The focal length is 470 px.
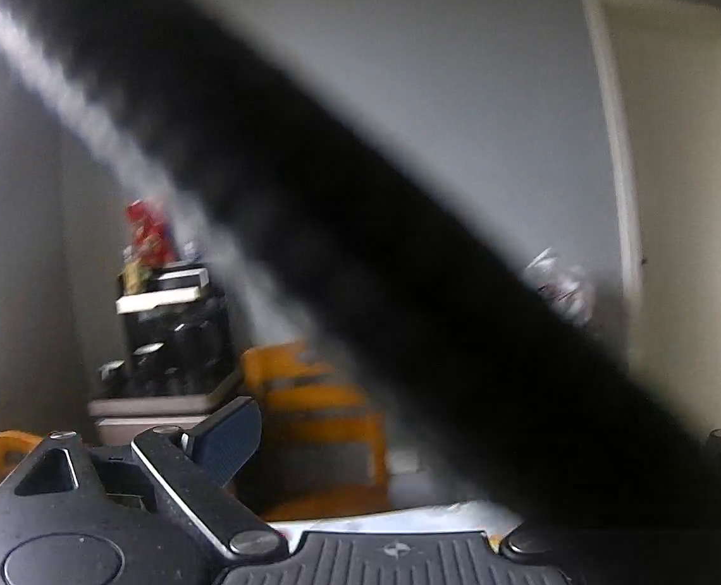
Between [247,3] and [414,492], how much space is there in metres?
1.830

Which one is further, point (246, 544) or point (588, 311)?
point (588, 311)

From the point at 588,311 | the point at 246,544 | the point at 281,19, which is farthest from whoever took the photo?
the point at 281,19

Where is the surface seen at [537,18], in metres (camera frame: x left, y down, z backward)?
(-0.638, -1.027, -1.445)

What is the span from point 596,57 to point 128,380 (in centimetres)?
199.8

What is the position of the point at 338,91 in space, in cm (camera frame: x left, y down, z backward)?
(8.3, -67.1, -147.3)

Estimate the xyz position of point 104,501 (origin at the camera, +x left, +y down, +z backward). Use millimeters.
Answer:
(41, 33, -61)

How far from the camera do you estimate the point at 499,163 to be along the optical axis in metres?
1.475

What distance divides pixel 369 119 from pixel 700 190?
1.461m

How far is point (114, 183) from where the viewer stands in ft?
5.014

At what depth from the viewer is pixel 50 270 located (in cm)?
145.0

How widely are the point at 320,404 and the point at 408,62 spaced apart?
116.7 cm

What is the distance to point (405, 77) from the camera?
1464 millimetres

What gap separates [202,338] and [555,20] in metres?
1.679

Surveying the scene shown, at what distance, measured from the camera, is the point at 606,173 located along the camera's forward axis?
1.477m

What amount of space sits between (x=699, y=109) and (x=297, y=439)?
2139 millimetres

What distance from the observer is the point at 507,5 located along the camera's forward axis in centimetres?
144.1

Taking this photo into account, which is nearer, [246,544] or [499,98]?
[246,544]

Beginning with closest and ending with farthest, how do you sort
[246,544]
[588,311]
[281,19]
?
[246,544], [588,311], [281,19]

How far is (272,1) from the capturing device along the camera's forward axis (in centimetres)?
144.5

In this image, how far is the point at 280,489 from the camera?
4.877 feet

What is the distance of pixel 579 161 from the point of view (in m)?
1.473
